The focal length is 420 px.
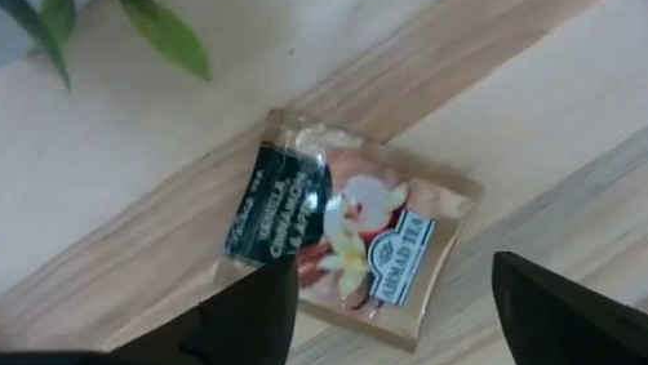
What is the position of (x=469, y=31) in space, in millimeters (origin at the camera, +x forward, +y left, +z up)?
(129, -46, 47)

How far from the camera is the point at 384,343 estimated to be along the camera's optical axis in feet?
0.494

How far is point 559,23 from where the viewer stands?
0.125m

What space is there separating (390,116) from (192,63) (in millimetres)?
67

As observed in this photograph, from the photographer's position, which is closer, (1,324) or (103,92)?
(103,92)

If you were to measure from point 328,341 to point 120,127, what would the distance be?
4.13 inches

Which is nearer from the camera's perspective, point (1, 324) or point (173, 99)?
point (173, 99)

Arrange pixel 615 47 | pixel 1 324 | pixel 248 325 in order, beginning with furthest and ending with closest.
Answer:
pixel 1 324 → pixel 615 47 → pixel 248 325

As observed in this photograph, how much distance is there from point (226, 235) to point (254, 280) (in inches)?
2.55

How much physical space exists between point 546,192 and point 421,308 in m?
0.059

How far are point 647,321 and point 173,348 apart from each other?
7.4cm

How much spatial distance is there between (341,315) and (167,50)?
108mm

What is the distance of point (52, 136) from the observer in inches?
6.00

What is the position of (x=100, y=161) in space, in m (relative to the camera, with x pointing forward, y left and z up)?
(0.152, 0.077, 0.007)

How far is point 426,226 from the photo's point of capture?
0.141 metres

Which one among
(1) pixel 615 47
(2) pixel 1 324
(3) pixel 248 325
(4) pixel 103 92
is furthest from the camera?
(2) pixel 1 324

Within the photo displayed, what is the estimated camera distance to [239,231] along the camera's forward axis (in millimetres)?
149

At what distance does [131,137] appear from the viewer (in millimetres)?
149

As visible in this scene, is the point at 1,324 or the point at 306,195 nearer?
the point at 306,195

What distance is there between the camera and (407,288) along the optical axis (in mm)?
145

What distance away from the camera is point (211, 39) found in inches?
5.51

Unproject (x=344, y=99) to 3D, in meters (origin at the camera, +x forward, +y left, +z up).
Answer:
(0.138, -0.007, 0.027)

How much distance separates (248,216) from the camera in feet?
0.482
